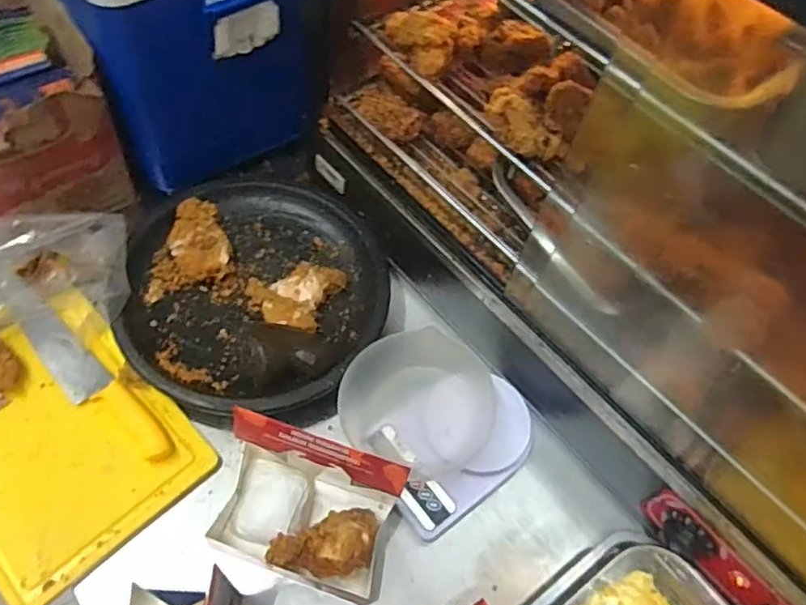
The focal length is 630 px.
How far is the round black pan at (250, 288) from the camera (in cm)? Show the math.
Endpoints: (121, 305), (390, 305)
True span ≈ 35.2 cm
Apparent span = 390 - 121 = 269 px
Depth = focal length * true span / apparent span = 630 * 35.2 / 269 = 82.4 cm
